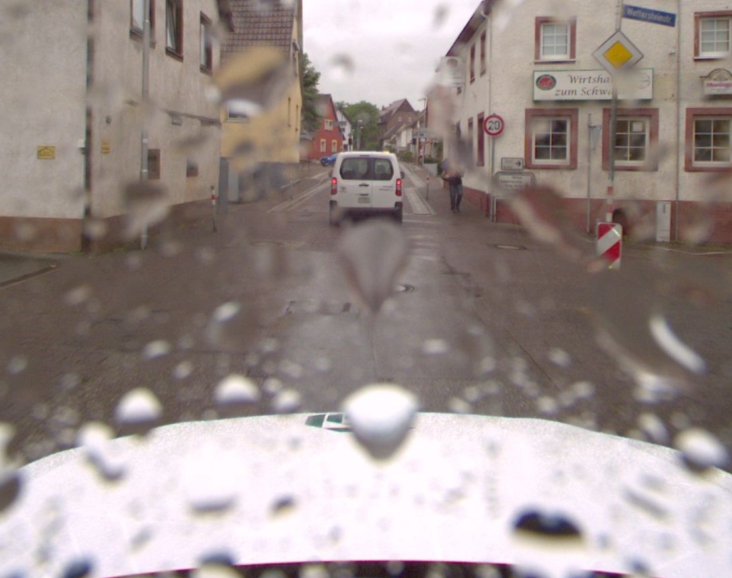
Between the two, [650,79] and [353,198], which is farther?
[650,79]

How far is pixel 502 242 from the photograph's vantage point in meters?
7.54

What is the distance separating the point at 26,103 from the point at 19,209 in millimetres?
1676

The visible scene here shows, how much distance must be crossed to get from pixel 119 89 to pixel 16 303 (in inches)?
190

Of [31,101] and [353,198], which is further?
[353,198]

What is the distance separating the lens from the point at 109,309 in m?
6.92

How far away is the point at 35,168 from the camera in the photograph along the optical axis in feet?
31.9

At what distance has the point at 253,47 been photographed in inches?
1020

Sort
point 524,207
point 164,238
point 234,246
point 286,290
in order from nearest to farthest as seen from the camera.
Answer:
point 524,207, point 286,290, point 234,246, point 164,238

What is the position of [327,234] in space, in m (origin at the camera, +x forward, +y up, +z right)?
(13.88, 1.19, -0.84)

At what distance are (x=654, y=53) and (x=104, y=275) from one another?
1460 cm

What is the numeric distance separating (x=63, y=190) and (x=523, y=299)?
7250 mm

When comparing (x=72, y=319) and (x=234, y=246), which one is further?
(x=234, y=246)

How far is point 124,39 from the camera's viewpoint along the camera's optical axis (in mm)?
10359

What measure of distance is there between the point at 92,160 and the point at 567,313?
7.33 m

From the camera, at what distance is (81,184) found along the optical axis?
10.0 m

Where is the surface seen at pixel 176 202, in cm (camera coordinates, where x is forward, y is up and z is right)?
(1368, 186, -408)

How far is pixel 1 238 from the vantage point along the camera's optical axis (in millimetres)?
10327

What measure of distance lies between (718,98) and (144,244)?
14.3m

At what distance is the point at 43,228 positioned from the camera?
988 cm

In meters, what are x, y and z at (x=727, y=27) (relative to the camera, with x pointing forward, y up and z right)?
(15.89, 6.59, 9.23)

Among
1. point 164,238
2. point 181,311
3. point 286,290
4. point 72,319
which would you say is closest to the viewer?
point 72,319

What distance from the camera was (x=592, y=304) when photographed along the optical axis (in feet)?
24.4
